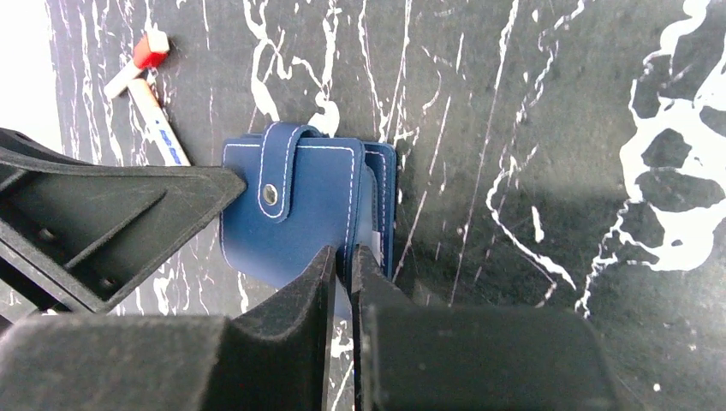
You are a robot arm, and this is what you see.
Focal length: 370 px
### Report the point-to-point distance between the spot at pixel (686, 63) and the spot at pixel (391, 270). [millimeters] Digits only.
111

### In terms of distance to the camera, which is greater: the spot at pixel (512, 259) or the spot at pixel (70, 113)?
spot at pixel (70, 113)

### Compare the spot at pixel (349, 163) with the spot at pixel (686, 63): which one is closer to the camera?
spot at pixel (686, 63)

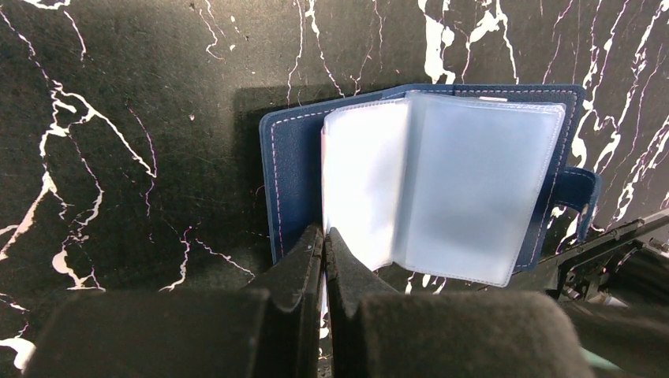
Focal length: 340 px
### Report the point-to-point distance between the spot at pixel (182, 255) and the spot at pixel (355, 21). [millimeters] Digits only.
122

### In terms of distance to the camera, which is greater: the spot at pixel (87, 201) or the spot at pixel (513, 206)?
spot at pixel (513, 206)

### Compare the spot at pixel (355, 21) with the spot at pixel (647, 138): which one is closer to the camera?
spot at pixel (355, 21)

